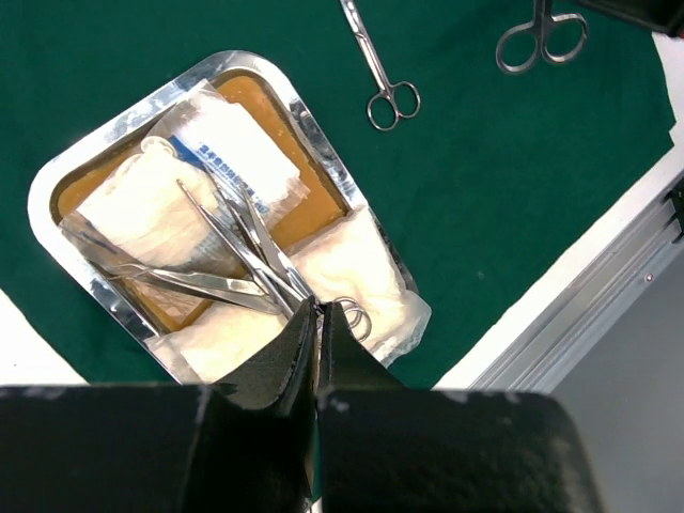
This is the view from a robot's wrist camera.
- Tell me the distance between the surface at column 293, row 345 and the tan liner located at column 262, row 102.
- Roughly 23.9 centimeters.
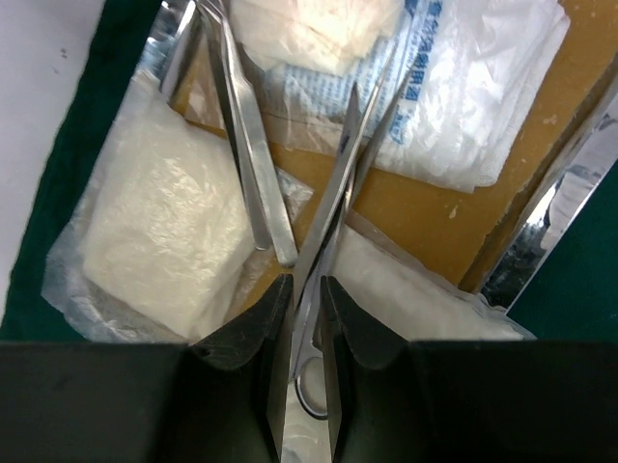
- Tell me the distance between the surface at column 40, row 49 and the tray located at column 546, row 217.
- Roughly 26.4 centimeters.
